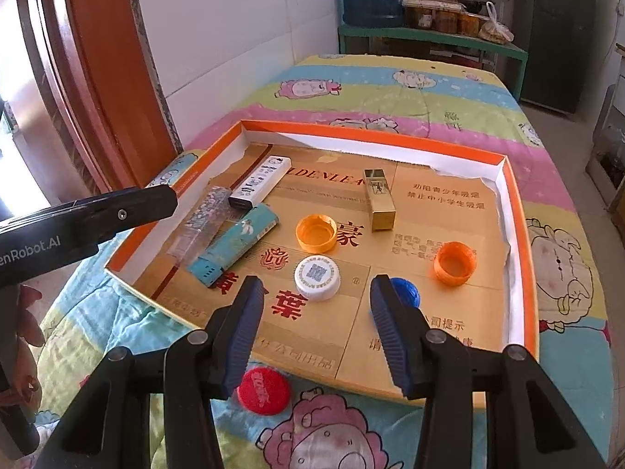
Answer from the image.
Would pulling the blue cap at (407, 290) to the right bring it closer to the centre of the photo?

No.

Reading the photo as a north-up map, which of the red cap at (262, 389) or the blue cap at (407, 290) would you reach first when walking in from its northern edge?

The blue cap.

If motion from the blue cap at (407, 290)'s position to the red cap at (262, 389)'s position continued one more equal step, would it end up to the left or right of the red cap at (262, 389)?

Left.

